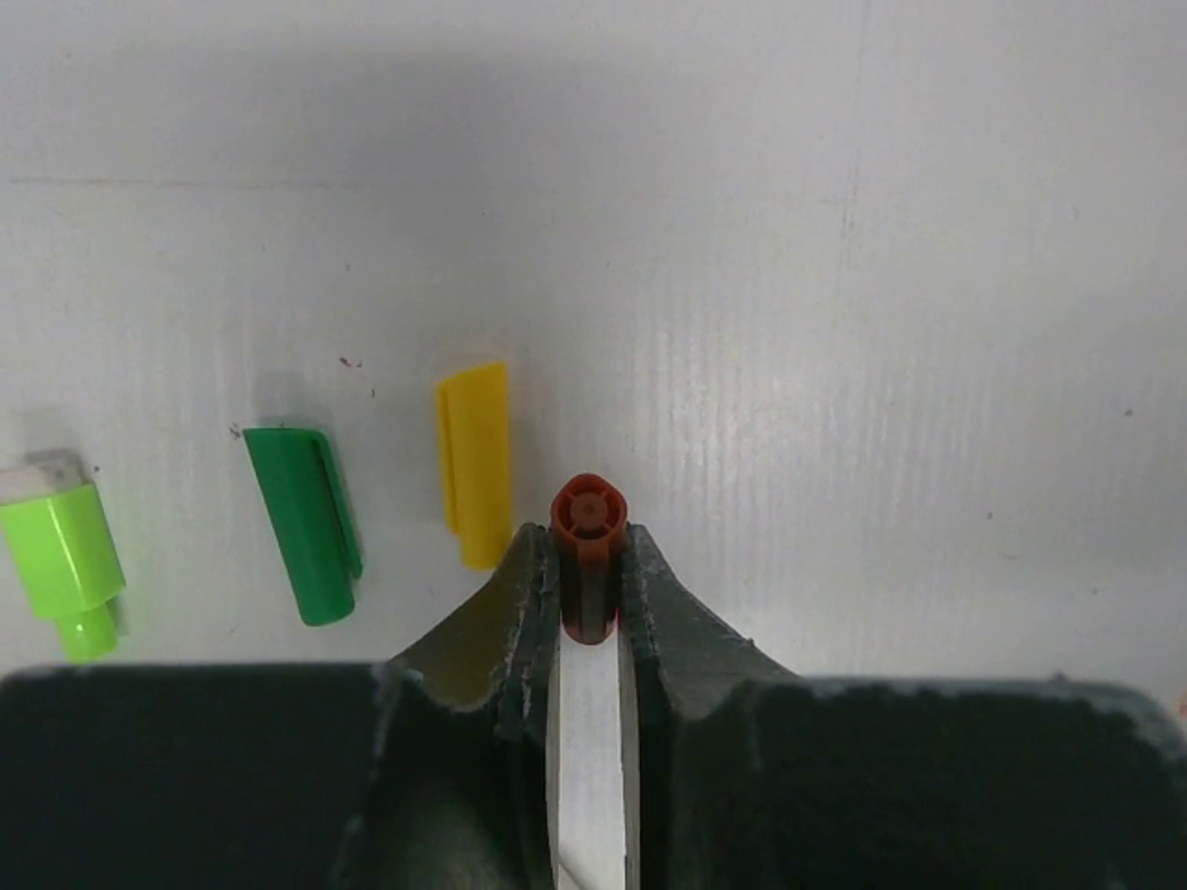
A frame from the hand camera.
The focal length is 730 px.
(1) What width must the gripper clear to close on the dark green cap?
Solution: 0.014 m.
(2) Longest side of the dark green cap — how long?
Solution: 0.040 m.
